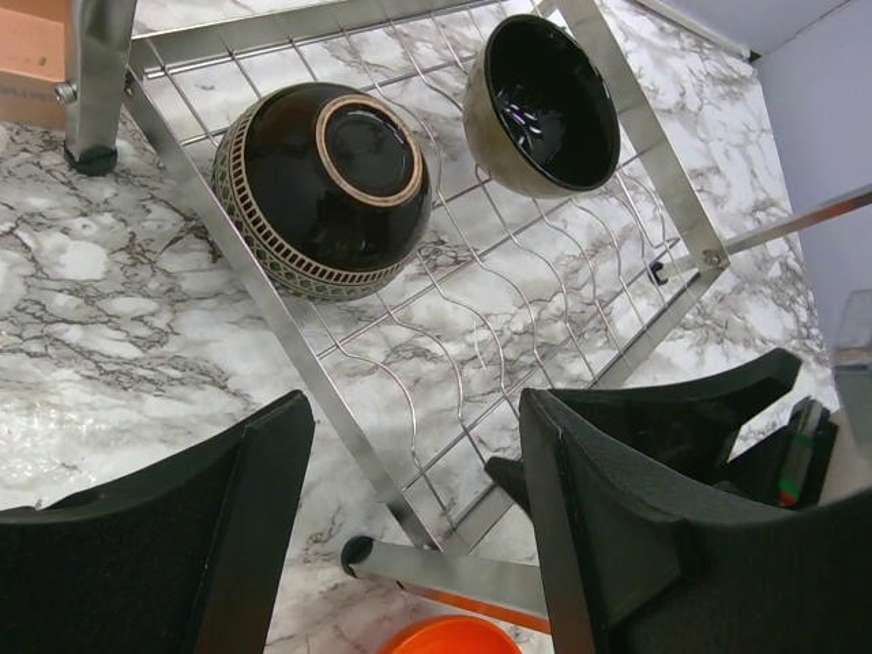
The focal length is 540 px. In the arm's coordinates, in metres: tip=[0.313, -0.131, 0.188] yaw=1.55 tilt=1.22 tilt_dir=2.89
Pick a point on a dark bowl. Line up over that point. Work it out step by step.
Dark bowl: at (322, 180)
Spot straight below the gripper: (258, 445)
Error right in the image ~ -0.009 m (measured parallel to the ground, though from here the point appears right of the landing spot)
Error up in the image ~ 0.103 m
Image right, in the arm's axes = (cos(yaw), sin(yaw)) = (cos(1.55), sin(1.55)) = (0.021, 1.000)
Image up, in the arm's axes = (-sin(yaw), cos(yaw)) = (-1.000, 0.021)
Move = error right * image right + error up * image up = -0.009 * (0.021, 1.000) + 0.103 * (-1.000, 0.021) = (-0.103, -0.007) m
Target = tip + move = (0.313, -0.131) + (-0.103, -0.007) = (0.210, -0.138) m
Length of the move = sqrt((-0.103)**2 + (-0.007)**2) = 0.103 m
Lined up to begin with (within 0.02 m)? 0.103 >= 0.02, so no
